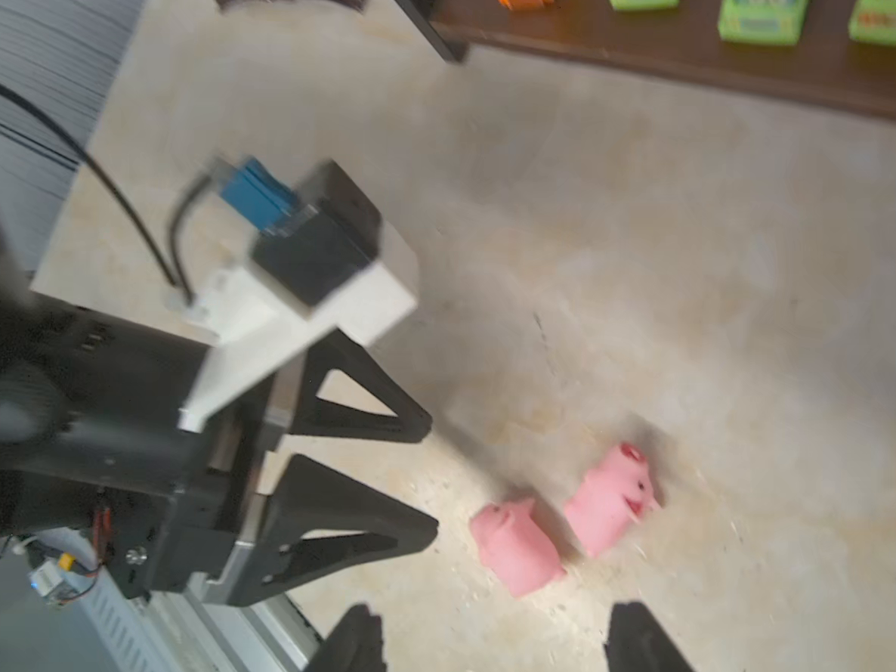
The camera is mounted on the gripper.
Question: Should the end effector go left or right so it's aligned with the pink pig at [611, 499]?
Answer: right

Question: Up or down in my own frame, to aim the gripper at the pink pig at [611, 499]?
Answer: down

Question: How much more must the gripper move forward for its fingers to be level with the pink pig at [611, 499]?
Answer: around 10cm

